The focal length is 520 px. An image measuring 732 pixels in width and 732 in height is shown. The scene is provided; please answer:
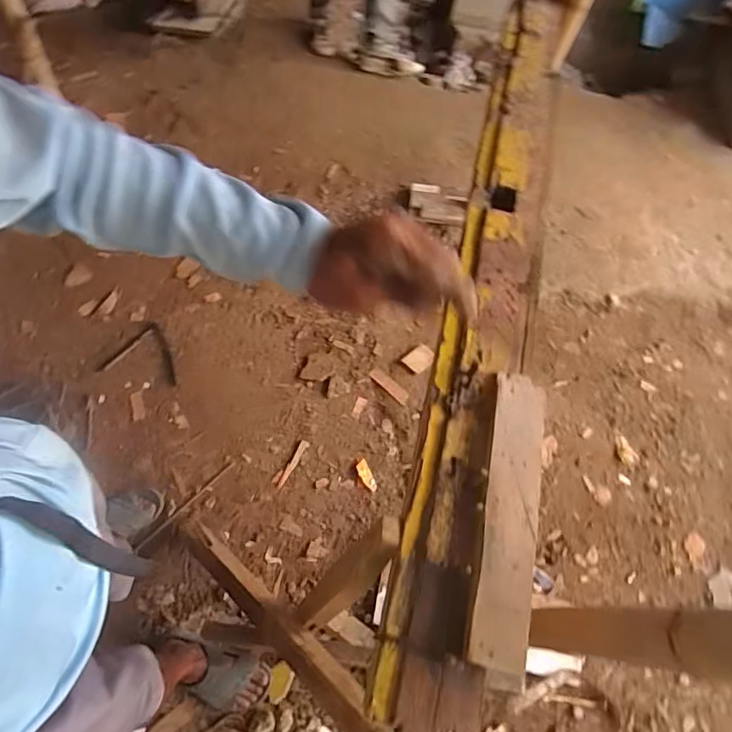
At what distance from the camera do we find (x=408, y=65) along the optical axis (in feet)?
6.882

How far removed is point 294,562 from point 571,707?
0.715 meters

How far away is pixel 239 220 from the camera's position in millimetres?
366

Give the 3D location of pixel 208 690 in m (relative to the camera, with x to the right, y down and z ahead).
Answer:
(-0.348, 0.712, 1.150)

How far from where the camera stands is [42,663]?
1.455 feet

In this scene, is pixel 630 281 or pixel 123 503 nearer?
pixel 123 503

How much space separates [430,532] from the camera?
605 mm

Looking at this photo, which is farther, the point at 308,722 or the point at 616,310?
the point at 616,310

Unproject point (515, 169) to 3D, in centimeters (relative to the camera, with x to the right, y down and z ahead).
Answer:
(25.4, -33.8, 88.1)

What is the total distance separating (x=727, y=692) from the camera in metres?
1.252

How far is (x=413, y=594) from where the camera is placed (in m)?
0.573

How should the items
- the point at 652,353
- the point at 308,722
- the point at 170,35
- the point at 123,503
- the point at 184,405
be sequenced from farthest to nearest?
1. the point at 170,35
2. the point at 652,353
3. the point at 184,405
4. the point at 123,503
5. the point at 308,722

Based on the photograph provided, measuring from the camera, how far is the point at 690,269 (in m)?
1.795

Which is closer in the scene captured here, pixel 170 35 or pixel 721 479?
pixel 721 479

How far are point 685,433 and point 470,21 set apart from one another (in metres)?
2.017

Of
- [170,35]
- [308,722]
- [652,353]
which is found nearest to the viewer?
[308,722]

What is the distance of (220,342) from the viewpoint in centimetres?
152.6

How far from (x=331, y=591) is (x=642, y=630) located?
47.1cm

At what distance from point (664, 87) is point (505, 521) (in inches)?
91.23

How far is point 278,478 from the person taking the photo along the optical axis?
1397 millimetres

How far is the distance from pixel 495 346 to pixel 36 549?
567 mm

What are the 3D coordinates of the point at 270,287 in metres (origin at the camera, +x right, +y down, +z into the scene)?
(-0.296, -0.244, 1.569)

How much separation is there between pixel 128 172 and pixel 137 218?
32mm
